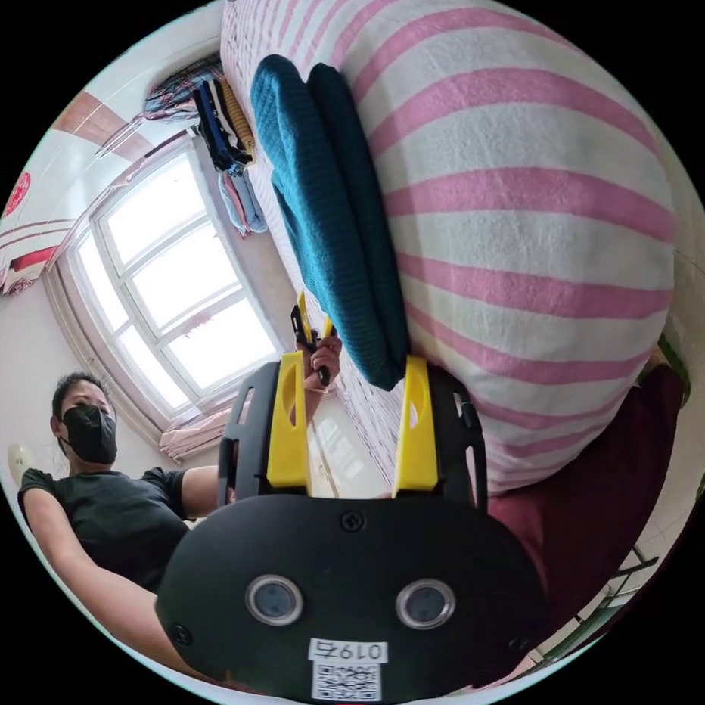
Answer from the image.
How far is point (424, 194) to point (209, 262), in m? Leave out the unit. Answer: 3.06
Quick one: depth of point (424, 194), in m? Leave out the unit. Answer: 0.09
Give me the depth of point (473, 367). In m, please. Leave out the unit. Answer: 0.13
